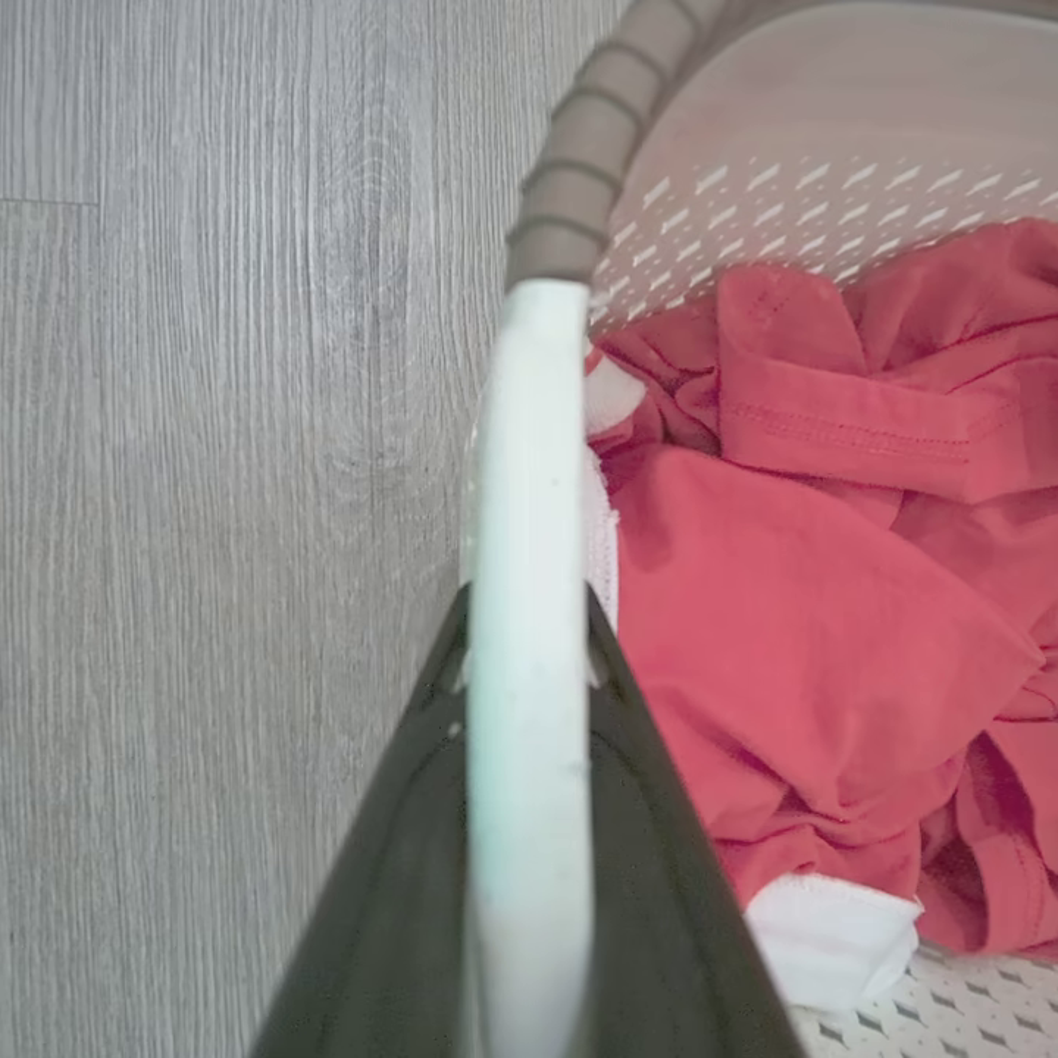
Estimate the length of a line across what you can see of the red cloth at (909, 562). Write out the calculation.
Physical size ≈ 17.5 cm
Edge pixels: (841, 877), (983, 230)
Size in pixels = sqrt((983 - 841)^2 + (877 - 230)^2) = 662 px
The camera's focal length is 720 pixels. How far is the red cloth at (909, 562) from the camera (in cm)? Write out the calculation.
Distance from the camera = focal length * physical size / size in pixels = 720 * 17.5 / 662 = 19.0 cm
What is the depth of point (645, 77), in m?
0.089
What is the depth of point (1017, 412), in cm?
19.1
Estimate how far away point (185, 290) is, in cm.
28.5
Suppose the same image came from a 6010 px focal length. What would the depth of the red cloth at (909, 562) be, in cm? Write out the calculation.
Distance from the camera = focal length * physical size / size in pixels = 6010 * 17.5 / 662 = 158.9 cm
